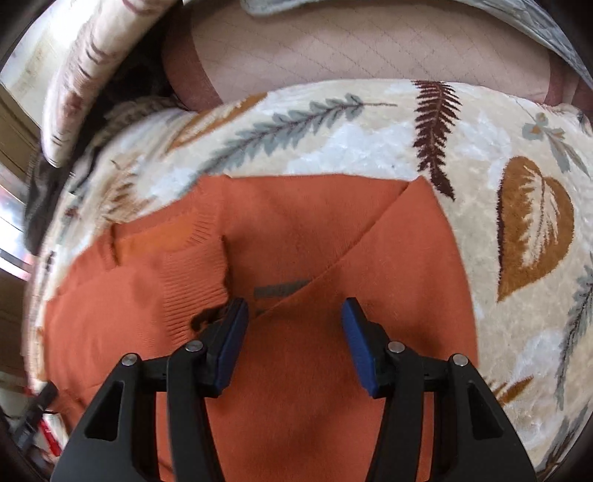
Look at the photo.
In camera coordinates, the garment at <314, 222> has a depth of 14.6 centimetres.
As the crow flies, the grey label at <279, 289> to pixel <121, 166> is 33.0 centimetres.
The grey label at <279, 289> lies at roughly 13.8 centimetres from the camera.
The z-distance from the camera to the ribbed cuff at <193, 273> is 15.2 centimetres.
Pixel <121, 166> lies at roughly 26.7 centimetres from the camera.
